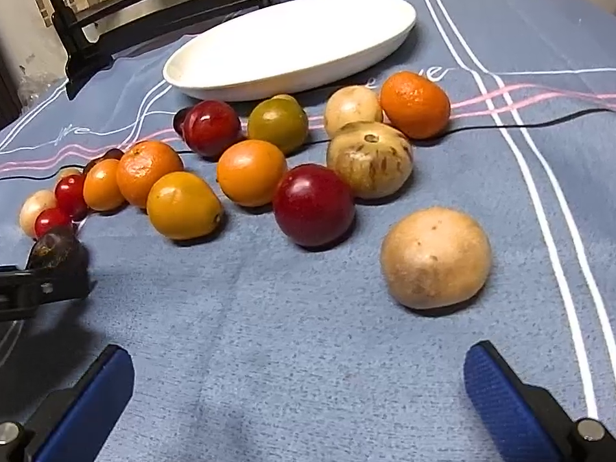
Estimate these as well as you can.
Distance (the glossy dark-red round fruit located at (314, 209), the dark fruit located at (69, 188)): 8 inches
camera-nearest of the glossy dark-red round fruit located at (314, 209) and the dark fruit located at (69, 188): the glossy dark-red round fruit
